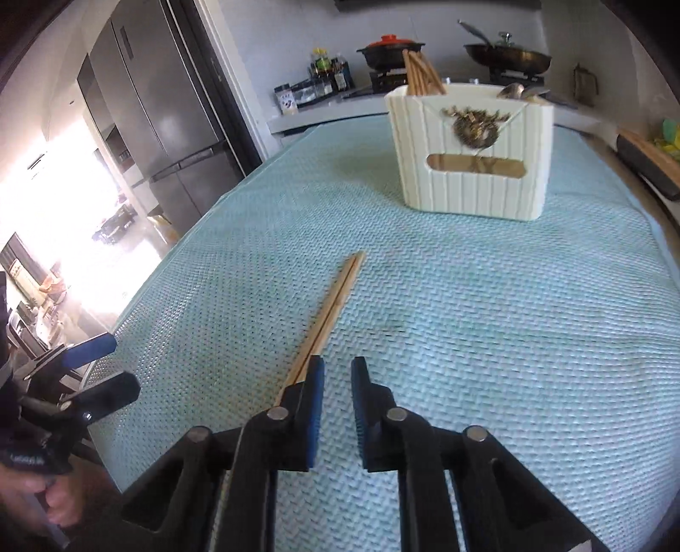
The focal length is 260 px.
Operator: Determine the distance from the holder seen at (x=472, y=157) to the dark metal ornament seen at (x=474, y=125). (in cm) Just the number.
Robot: 3.2
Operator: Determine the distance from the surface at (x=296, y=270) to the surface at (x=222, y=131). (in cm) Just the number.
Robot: 82.3
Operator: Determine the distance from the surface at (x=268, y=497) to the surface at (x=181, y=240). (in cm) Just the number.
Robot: 45.6
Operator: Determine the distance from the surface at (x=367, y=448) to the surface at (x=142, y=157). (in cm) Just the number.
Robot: 162.6
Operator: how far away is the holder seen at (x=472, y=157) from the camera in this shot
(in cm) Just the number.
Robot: 18.7
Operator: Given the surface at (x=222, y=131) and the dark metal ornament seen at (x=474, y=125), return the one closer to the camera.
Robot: dark metal ornament seen at (x=474, y=125)
